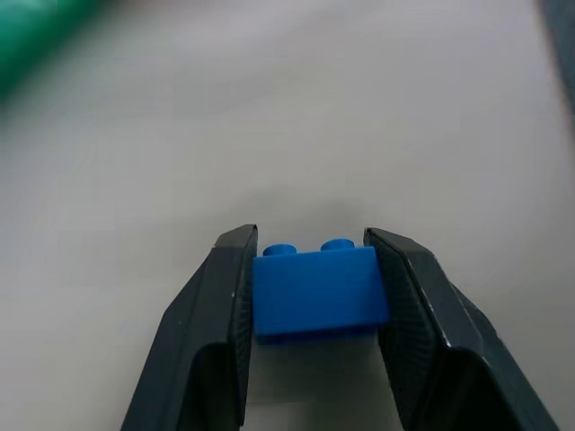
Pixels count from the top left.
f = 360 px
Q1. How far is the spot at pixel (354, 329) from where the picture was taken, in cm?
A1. 8.4 cm

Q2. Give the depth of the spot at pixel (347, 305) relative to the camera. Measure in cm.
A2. 8.2 cm

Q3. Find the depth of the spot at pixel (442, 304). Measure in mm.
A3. 65 mm

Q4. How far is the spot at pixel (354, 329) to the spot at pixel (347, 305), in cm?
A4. 0.7 cm

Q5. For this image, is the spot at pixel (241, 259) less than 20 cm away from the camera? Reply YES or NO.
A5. YES

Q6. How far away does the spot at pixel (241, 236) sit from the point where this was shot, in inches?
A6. 3.7 in

